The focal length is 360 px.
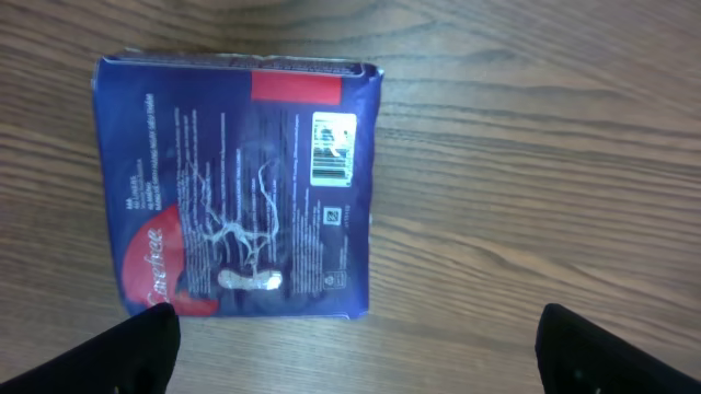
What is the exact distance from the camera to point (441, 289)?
252 mm

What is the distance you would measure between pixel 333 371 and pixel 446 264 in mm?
114

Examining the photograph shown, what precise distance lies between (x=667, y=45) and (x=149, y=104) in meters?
0.299

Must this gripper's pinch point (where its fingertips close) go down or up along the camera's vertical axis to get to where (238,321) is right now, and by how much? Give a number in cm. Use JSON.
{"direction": "down", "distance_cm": 5.0}

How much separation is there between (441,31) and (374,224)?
12.3 centimetres

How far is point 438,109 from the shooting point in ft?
0.712

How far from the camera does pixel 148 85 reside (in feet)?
0.463

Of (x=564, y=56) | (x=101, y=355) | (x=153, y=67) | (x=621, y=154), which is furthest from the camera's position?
(x=621, y=154)

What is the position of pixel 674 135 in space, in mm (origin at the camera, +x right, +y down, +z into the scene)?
(221, -43, 242)

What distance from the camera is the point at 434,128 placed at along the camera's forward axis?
0.220 m

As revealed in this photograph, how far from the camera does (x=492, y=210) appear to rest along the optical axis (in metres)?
0.240

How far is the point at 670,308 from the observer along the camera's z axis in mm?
284

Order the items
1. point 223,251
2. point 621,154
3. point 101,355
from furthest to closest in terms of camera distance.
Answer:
point 621,154, point 223,251, point 101,355

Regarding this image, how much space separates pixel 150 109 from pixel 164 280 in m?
0.077

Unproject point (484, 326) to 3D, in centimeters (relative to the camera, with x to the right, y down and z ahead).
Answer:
(10.0, 9.7, 26.6)

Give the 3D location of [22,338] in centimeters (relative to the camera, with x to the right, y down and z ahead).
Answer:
(-20.8, 8.9, 22.2)

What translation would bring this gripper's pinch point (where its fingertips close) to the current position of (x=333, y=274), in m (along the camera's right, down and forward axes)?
(-0.008, 0.004, 0.080)

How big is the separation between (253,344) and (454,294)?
0.476 feet

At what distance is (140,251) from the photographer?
15.8cm

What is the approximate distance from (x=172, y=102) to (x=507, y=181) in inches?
7.90

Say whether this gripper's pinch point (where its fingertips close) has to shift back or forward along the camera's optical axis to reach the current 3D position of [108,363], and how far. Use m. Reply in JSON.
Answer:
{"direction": "back", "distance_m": 0.026}

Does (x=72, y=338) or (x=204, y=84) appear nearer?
(x=204, y=84)

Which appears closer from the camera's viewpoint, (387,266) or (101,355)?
(101,355)

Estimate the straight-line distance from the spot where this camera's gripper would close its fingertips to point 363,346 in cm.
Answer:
17.8

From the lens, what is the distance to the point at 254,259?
0.164m

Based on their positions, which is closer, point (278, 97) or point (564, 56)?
point (278, 97)

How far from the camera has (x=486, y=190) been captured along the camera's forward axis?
236 millimetres
